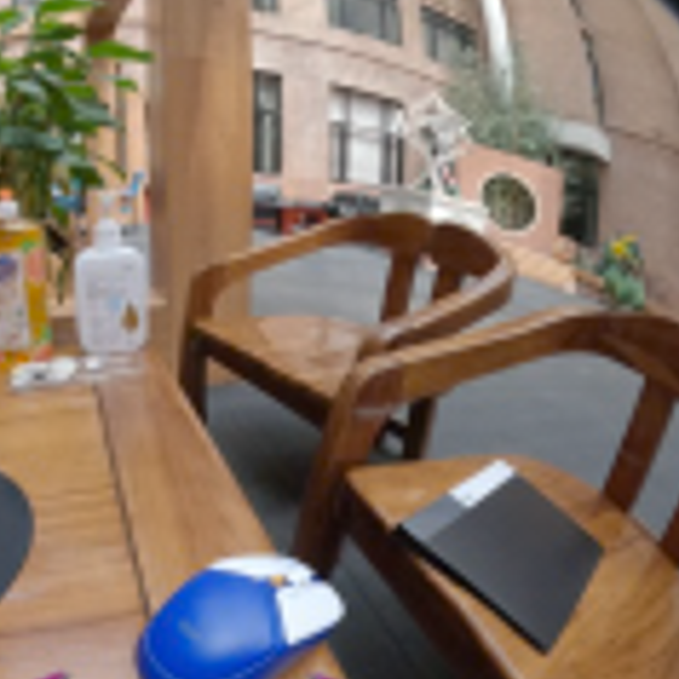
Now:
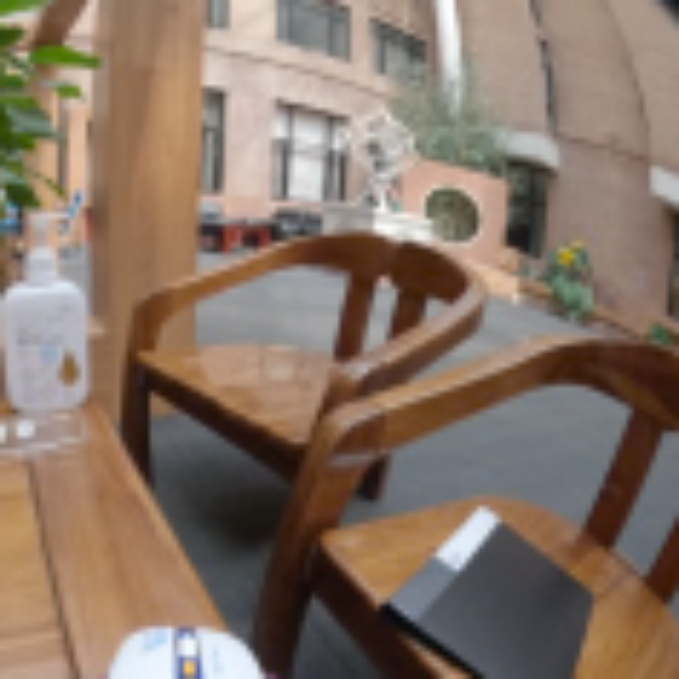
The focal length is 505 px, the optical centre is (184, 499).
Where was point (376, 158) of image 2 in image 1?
[432, 143]
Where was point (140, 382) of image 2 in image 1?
[197, 347]
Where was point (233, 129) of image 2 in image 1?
[290, 112]
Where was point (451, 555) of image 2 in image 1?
[464, 494]
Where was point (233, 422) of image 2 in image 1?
[279, 382]
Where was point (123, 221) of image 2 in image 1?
[181, 200]
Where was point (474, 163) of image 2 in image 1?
[528, 152]
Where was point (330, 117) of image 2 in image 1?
[385, 101]
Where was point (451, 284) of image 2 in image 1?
[483, 262]
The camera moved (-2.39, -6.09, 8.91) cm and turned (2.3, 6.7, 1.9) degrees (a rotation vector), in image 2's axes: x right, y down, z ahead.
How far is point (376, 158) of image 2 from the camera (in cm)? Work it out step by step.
Same point in image 1: (432, 143)
Lens distortion: too large to triangulate
Depth ~ 480.4 cm
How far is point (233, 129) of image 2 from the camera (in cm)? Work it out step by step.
Same point in image 1: (290, 112)
Lens distortion: too large to triangulate
Depth ~ 524.2 cm
